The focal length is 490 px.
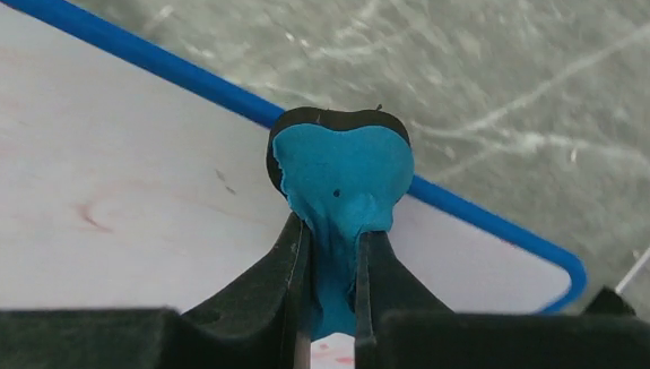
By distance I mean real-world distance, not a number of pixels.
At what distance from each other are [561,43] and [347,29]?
14.8cm

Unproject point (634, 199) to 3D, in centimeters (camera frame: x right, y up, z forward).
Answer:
(20.9, -1.0, 31.6)

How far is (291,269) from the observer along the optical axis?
0.10 metres

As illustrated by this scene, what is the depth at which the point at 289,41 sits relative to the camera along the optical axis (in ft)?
1.08

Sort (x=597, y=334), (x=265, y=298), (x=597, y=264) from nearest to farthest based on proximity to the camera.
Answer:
1. (x=597, y=334)
2. (x=265, y=298)
3. (x=597, y=264)

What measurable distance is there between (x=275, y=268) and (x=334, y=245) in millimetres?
27

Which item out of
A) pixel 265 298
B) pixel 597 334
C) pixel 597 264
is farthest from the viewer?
pixel 597 264

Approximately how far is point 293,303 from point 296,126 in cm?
5.0

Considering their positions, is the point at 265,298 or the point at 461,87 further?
the point at 461,87

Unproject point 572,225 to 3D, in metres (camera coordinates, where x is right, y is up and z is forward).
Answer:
(0.165, -0.028, 0.316)

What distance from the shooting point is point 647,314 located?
1.022 feet

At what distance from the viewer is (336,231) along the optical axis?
0.413ft

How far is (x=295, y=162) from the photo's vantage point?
0.12 meters

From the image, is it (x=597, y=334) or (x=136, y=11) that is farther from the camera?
(x=136, y=11)

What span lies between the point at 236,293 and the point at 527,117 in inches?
11.23

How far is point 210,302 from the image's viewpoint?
87mm

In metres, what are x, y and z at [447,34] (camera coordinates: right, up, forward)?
(0.084, 0.103, 0.326)

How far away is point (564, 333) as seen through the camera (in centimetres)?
3.3

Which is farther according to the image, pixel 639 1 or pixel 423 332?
pixel 639 1

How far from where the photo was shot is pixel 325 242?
0.13m

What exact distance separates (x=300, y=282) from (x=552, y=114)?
28.4 cm

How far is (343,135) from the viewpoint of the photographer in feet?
0.40

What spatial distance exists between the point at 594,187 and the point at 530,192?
4.4 centimetres
